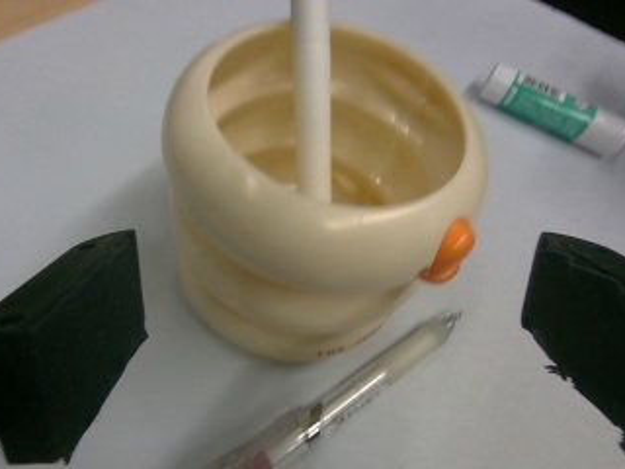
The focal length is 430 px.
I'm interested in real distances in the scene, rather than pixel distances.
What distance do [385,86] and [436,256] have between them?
7.8 cm

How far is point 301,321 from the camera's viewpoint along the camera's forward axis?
0.137m

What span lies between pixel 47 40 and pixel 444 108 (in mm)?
247

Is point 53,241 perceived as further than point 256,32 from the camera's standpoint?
Yes

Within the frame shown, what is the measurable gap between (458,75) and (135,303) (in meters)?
0.307

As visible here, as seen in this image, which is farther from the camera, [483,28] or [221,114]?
[483,28]

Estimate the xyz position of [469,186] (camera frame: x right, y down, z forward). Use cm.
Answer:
(4.4, -1.4, 12.2)

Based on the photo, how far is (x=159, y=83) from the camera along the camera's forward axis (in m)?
0.253

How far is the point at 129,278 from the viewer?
0.083 m

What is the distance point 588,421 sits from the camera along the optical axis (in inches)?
7.78

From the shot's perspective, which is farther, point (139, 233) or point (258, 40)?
point (139, 233)

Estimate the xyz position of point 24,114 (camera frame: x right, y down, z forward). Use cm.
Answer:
(-15.5, -6.5, 22.0)

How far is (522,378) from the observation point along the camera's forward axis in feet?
0.661

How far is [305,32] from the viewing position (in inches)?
5.24

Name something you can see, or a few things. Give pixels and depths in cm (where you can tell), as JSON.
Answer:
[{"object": "white pen", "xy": [309, 100], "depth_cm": 14.1}, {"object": "clear pen", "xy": [348, 391]}]

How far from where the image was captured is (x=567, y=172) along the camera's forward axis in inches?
11.30

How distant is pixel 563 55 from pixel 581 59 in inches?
0.63

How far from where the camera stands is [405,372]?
190 millimetres
